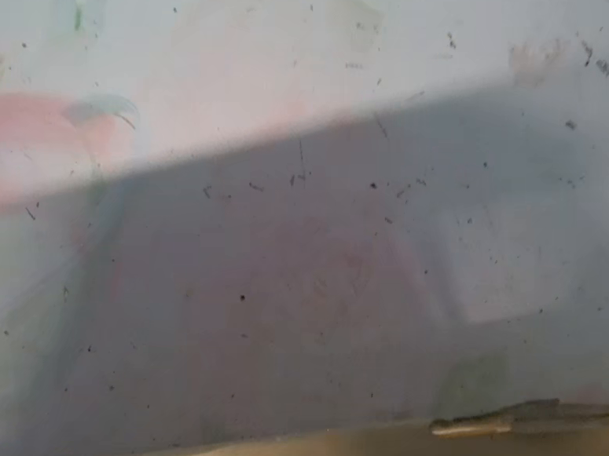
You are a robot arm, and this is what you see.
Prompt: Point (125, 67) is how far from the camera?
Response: 37.1 centimetres

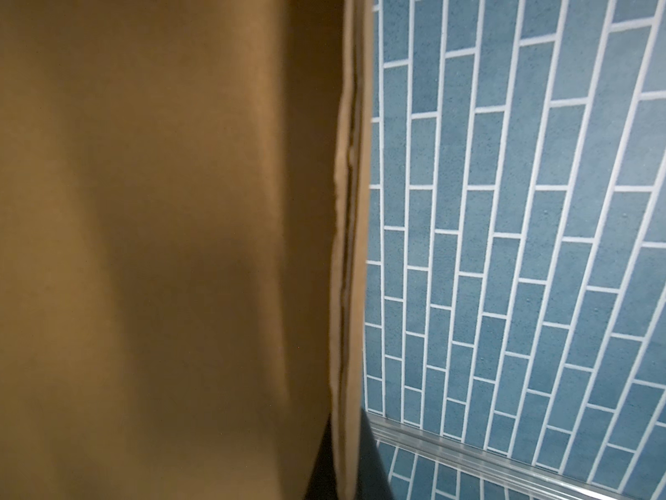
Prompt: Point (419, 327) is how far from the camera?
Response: 50.8 centimetres

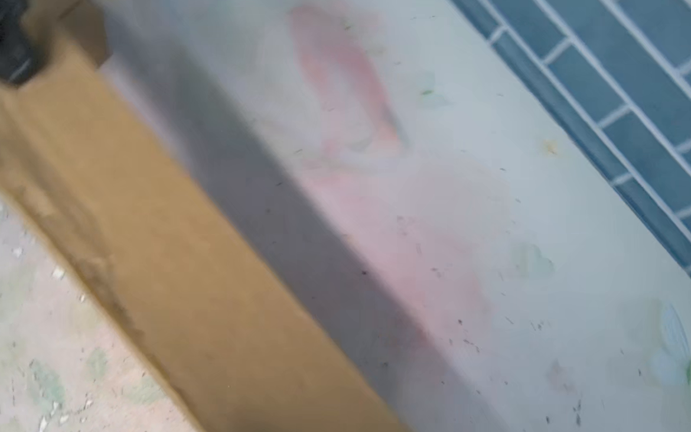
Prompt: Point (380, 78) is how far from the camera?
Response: 43.7 centimetres

